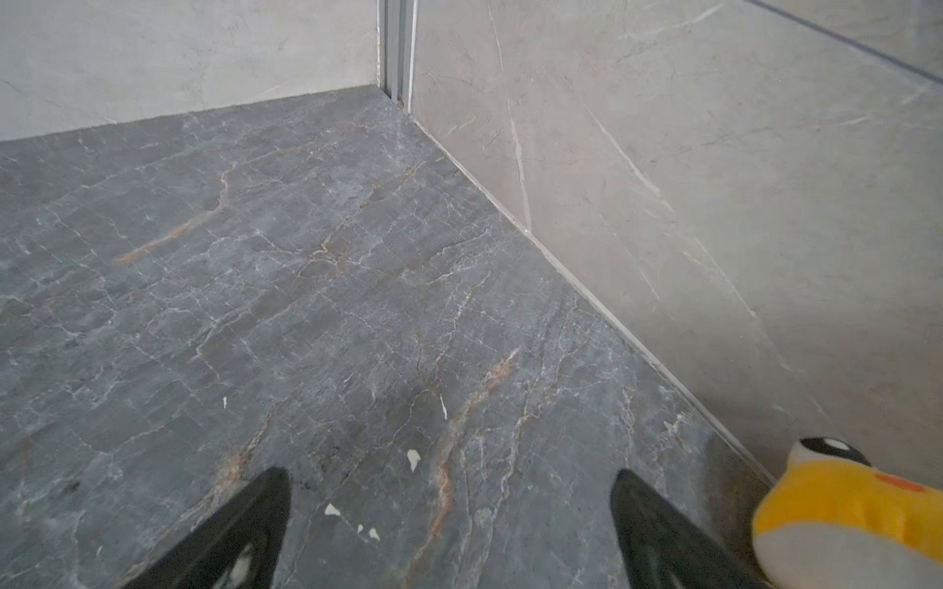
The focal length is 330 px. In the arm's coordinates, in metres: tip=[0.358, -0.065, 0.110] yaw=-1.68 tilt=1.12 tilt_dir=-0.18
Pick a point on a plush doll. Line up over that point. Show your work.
Plush doll: pixel (846, 524)
Going straight down, the gripper lands at: (425, 520)
Offset right in the picture ≈ 0.193 m
Offset up in the picture ≈ -0.001 m
Picture right, in the arm's axes = (cos(yaw), sin(yaw)) = (cos(-1.68), sin(-1.68)) = (-0.109, -0.994)
Picture up, in the arm's axes = (-sin(yaw), cos(yaw)) = (0.994, -0.109)
Move = offset right × picture right + offset up × picture up = 0.193 × (-0.109, -0.994) + (-0.001) × (0.994, -0.109) = (-0.022, -0.192) m
New position = tip + move = (0.358, -0.065) + (-0.022, -0.192) = (0.336, -0.257) m
Distance to move = √((-0.022)² + (-0.192)²) = 0.193 m
Lined up before moving (within 0.02 m)? 0.193 ≥ 0.02, so no
